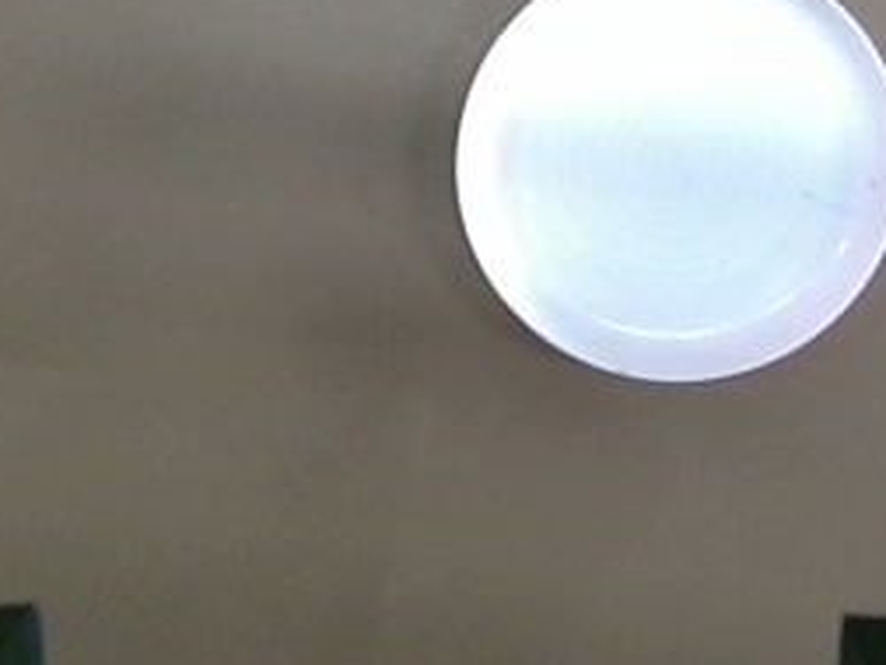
What's the actual width across the white plate? (in centimetres) Digits only. 18.5
How far from the camera would you say the white plate is? (in centimetres) Digits only. 57.2
